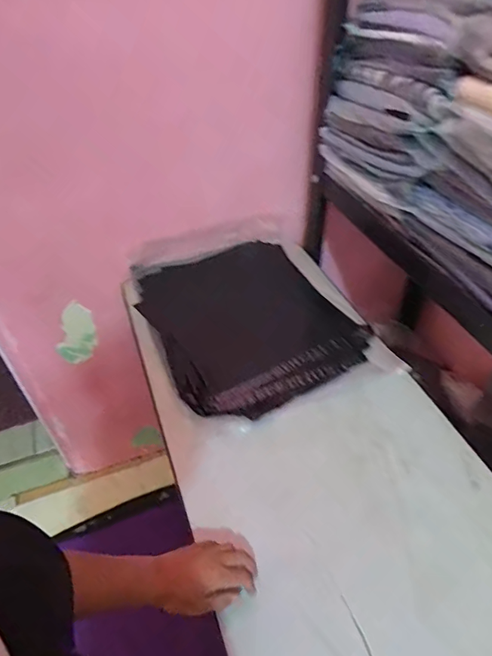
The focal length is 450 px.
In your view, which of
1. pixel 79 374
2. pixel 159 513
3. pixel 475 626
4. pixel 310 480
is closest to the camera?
pixel 475 626

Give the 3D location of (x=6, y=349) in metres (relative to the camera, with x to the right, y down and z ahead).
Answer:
(-0.607, 0.054, 1.135)

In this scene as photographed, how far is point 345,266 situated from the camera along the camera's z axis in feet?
3.642

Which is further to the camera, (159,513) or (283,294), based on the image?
(159,513)

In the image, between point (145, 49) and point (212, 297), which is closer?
point (145, 49)

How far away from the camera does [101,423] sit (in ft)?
4.409

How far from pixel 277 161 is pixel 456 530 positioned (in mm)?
786

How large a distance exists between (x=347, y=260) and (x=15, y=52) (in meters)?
0.885

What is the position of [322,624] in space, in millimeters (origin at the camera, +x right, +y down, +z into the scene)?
(97, 376, 569)

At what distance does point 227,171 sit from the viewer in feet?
3.012

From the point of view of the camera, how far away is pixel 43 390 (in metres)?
1.249

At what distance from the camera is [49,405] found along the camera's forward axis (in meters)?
1.278

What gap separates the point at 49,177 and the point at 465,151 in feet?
1.860

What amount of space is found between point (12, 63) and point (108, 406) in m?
1.115

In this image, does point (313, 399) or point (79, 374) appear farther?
point (79, 374)

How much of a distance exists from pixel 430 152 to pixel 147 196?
476mm

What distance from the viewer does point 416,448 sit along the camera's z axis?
0.712 meters

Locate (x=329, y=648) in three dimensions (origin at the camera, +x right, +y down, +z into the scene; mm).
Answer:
(102, 392, 548)

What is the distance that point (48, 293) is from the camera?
1.009 meters

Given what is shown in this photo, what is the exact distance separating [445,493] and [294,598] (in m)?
0.263

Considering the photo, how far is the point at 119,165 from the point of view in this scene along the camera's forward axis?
0.683 m

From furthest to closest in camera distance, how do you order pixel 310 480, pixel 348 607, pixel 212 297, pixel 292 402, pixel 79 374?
pixel 79 374
pixel 212 297
pixel 292 402
pixel 310 480
pixel 348 607

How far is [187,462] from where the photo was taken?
0.701 m
